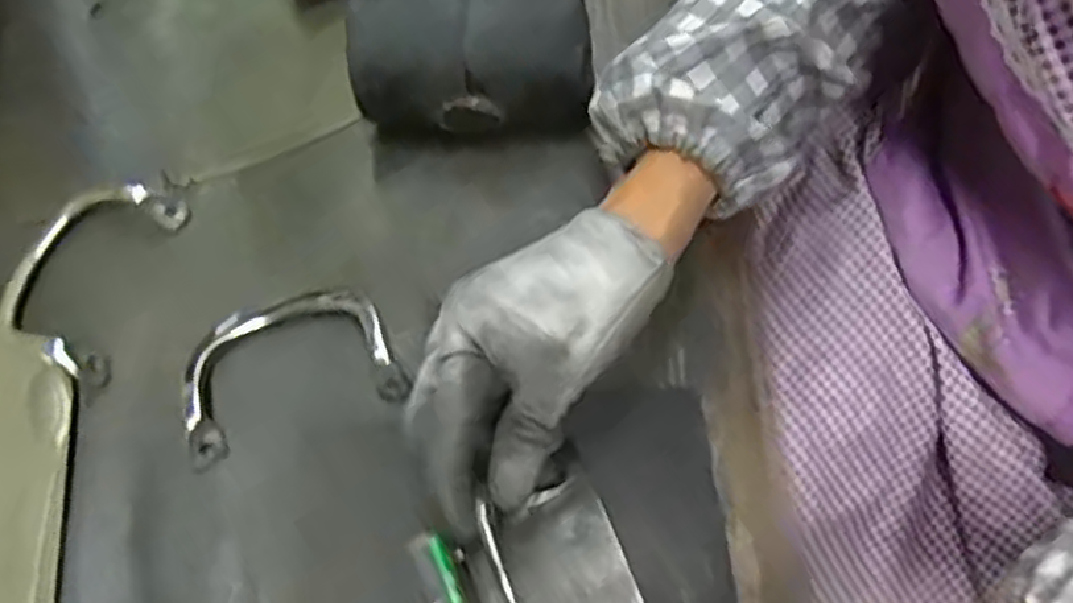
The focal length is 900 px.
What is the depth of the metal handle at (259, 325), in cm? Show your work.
Endpoints: (182, 409), (391, 342)
Actual span ≈ 10.0 cm
Span in pixels = √((391 - 182)² + (409 - 342)²) = 219 px
Depth = focal length × actual span / span in pixels = 900 × 10.0 / 219 = 41.1 cm
